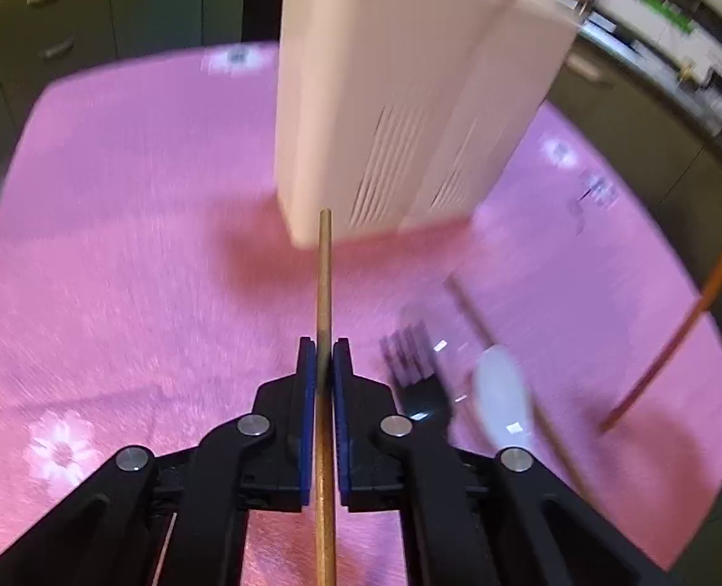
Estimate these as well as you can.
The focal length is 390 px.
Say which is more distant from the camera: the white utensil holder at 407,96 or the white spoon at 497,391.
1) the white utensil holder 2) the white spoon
2)
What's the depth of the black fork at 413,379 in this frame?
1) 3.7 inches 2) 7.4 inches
2)
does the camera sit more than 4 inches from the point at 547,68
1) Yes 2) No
1)
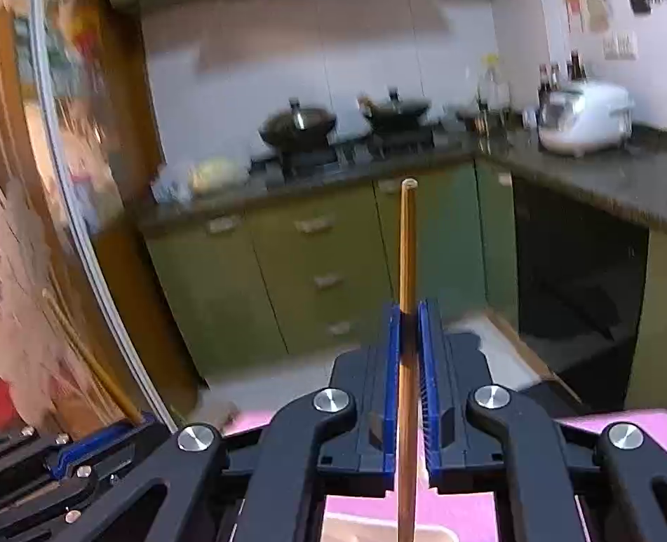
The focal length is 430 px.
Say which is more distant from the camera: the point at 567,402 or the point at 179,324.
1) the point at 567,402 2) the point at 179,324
2)
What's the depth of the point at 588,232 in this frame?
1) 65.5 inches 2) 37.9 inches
2)
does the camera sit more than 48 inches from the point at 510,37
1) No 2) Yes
2)
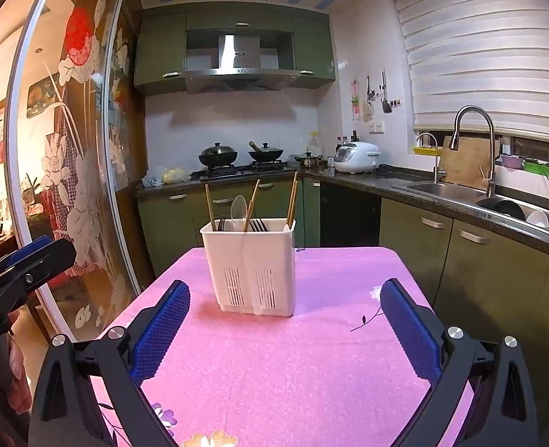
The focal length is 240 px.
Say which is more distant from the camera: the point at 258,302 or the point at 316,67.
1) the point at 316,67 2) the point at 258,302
1)
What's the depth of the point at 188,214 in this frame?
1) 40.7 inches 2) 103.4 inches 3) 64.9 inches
3)
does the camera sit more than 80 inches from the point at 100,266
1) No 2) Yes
1)
